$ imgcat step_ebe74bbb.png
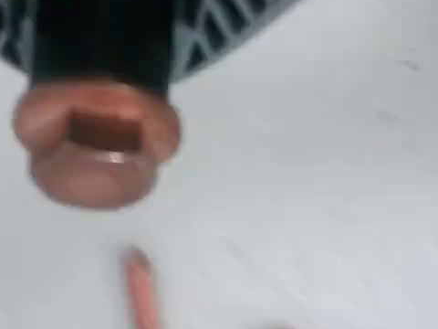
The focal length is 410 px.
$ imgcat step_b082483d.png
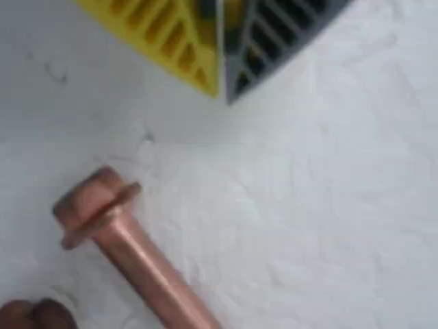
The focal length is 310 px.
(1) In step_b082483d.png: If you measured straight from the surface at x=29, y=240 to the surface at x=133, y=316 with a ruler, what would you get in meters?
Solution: 0.063
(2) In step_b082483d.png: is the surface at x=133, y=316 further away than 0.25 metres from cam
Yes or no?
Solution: no
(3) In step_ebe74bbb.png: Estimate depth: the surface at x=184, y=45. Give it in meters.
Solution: 0.120
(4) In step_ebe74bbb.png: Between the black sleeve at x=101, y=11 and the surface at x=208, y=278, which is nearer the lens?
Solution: black sleeve at x=101, y=11
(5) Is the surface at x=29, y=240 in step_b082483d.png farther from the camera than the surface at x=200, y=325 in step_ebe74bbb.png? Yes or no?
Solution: no
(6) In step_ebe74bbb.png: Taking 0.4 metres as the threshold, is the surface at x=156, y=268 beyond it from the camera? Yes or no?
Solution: no
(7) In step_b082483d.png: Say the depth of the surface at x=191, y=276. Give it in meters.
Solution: 0.147
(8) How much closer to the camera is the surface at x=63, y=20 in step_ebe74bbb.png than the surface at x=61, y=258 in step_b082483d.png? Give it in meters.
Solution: 0.050
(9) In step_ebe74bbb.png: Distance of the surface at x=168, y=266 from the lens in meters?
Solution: 0.239
